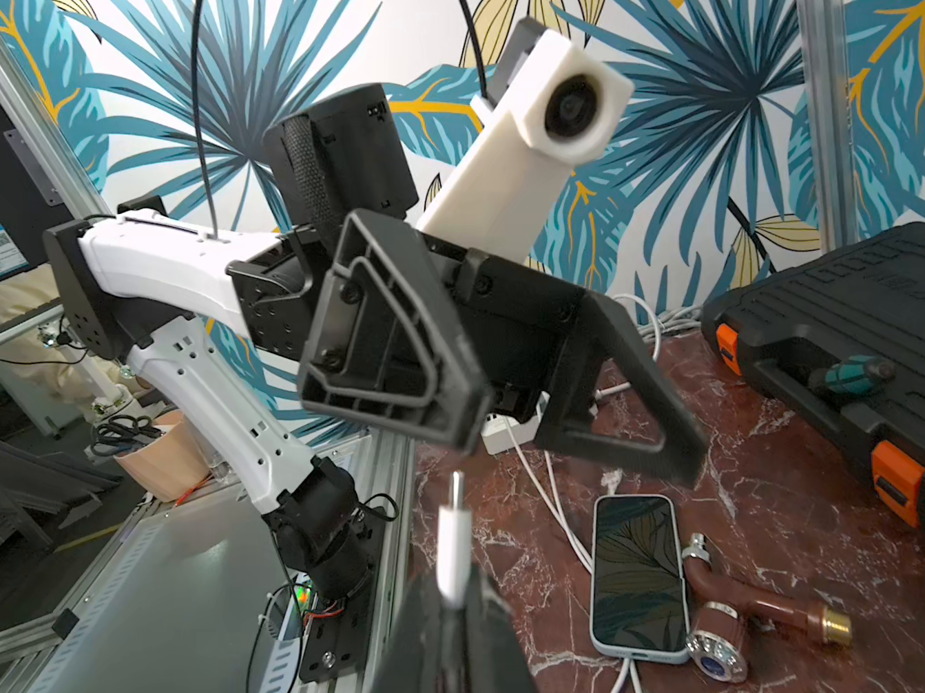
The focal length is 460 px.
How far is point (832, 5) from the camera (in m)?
0.581
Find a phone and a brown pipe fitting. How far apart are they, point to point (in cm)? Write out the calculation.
Phone: at (637, 588), depth ≈ 39.3 cm
Brown pipe fitting: at (743, 596), depth ≈ 34.8 cm
Offset across the image ≈ 6.4 cm
Depth offset = 39.3 - 34.8 = 4.5 cm
Straight-line distance = √(offset across the image² + depth offset²) = √(6.4² + 4.5²) = 7.8 cm
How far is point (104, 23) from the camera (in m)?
0.601
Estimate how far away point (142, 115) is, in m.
0.643
